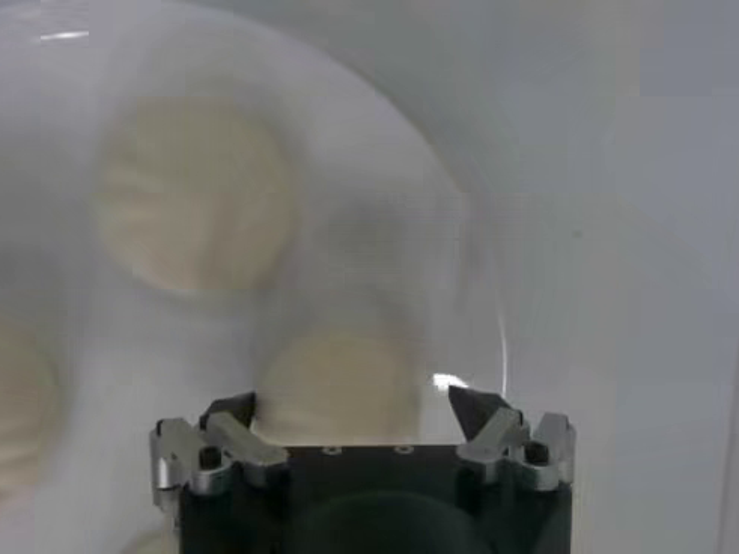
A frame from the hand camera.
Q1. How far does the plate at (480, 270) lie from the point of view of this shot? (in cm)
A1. Close to 26.1 cm.

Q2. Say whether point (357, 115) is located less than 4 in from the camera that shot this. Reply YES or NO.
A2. NO

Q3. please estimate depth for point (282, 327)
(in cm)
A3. Roughly 24.3 cm.

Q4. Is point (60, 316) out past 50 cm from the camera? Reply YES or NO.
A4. NO

